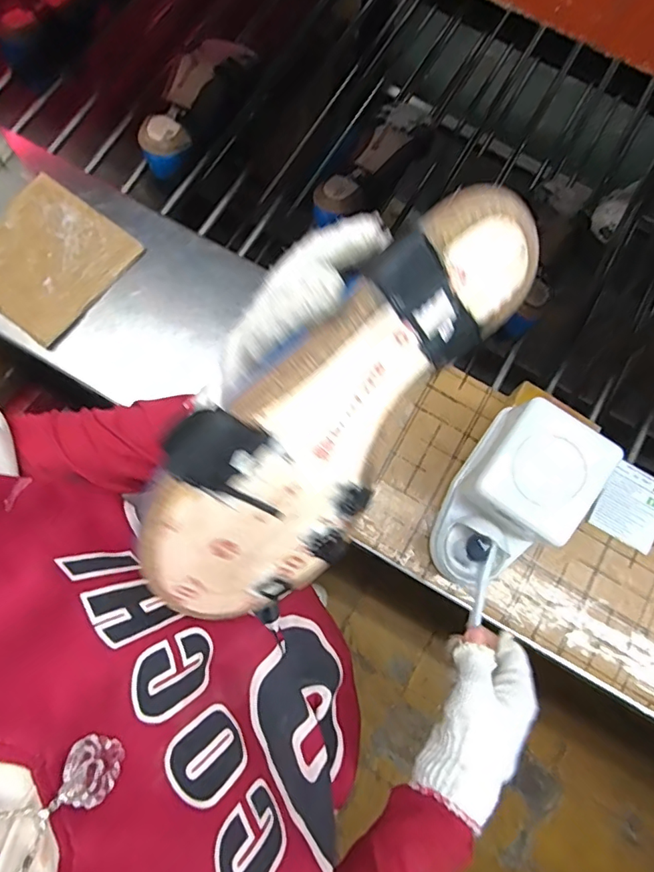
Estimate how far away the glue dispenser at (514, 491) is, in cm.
50.1
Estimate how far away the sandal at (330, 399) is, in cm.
21.6
